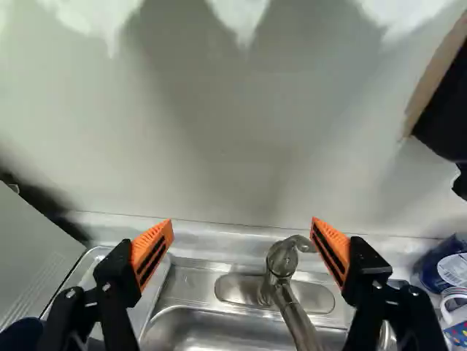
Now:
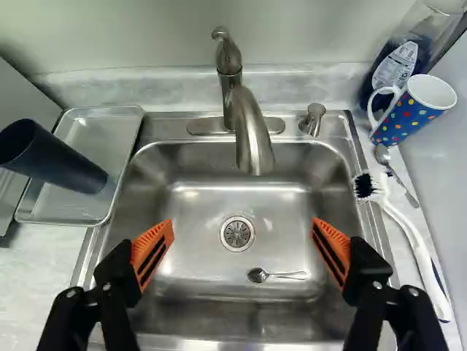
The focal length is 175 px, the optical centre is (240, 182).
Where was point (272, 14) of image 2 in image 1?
[325, 203]
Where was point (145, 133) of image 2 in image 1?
[168, 291]
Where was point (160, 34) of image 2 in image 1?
[207, 204]
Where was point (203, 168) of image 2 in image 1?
[225, 328]
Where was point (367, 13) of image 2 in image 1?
[428, 208]
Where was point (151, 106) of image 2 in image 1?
[181, 250]
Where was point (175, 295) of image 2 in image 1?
out of view
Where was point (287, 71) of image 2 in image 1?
hidden
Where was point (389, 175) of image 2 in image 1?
out of view
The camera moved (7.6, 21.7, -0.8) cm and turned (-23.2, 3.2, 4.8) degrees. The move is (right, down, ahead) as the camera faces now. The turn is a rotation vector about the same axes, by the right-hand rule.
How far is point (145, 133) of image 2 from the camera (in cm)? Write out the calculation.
Match in image 1: (168, 291)
Lens distortion: small
With the camera's turn undone = (168, 291) rotated by (23.2, -3.2, -4.8) degrees = (173, 215)
Shift in y = 215 − 133 = 82 px
Pixels from centre = 215 − 182 = 33 px
Depth = (focal length × move down − pixels from centre × move ahead) / shift = (175 × 21.7 − 33 × (-0.8)) / 82 = (3797.5 − (-26.4)) / 82 = 3823.9 / 82 = 46.6 cm
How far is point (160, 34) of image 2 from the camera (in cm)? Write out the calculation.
Match in image 1: (207, 204)
Lens distortion: small
With the camera's turn undone = (207, 204) rotated by (23.2, -3.2, -4.8) degrees = (194, 135)
Shift in y = 135 − 34 = 101 px
Pixels from centre = 135 − 182 = -47 px
Depth = (focal length × move down − pixels from centre × move ahead) / shift = (175 × 21.7 − (-47) × (-0.8)) / 101 = (3797.5 − 37.6) / 101 = 3759.9 / 101 = 37.2 cm
